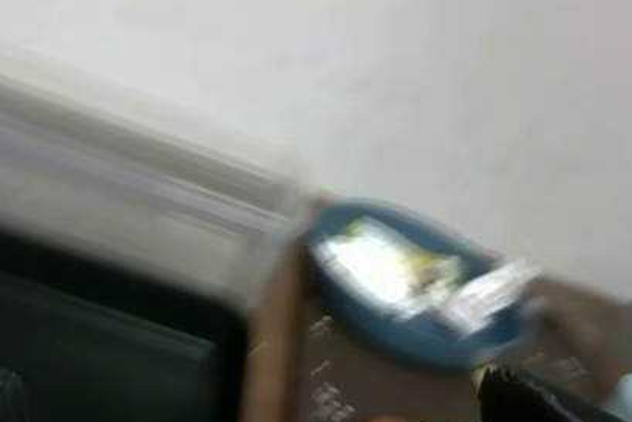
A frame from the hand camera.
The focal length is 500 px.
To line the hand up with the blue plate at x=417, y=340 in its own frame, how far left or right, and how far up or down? 12.8 centimeters to the right, 18.2 centimeters down
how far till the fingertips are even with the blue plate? about 23.2 centimeters
